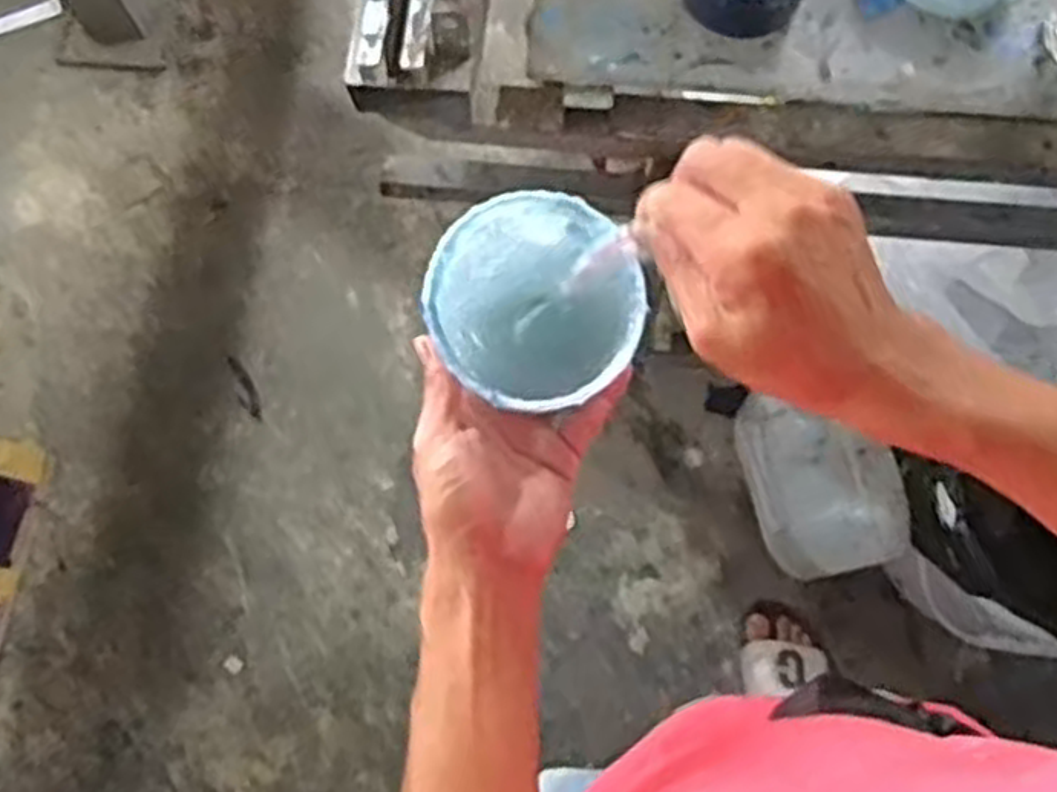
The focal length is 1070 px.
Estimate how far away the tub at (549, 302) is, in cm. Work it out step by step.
Edges: (419, 305), (650, 305)
Physical size ≈ 12.6 cm
Apparent size = 650 − 419 = 231 px
Distance from the camera = focal length × physical size ÷ apparent size = 1070 × 12.6 ÷ 231 = 58.4 cm
